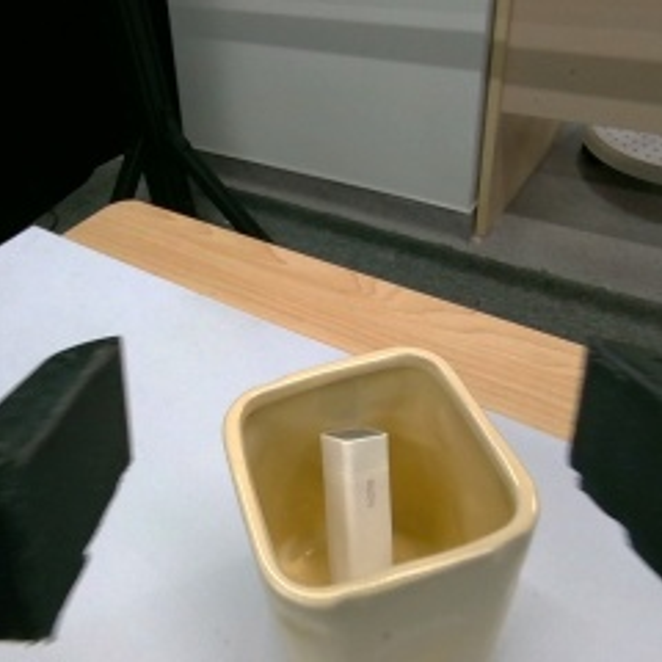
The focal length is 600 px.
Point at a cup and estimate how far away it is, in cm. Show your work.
Location: (420, 610)
Edge pixels: (255, 552), (532, 477)
Size in pixels = sqrt((532 - 255)**2 + (552 - 477)**2) = 287 px
True size ~ 8.0 cm
Distance = focal length * true size / size in pixels = 600 * 8.0 / 287 = 16.7 cm
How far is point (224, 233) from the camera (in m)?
0.53
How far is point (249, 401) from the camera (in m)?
0.20
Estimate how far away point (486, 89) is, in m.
1.25
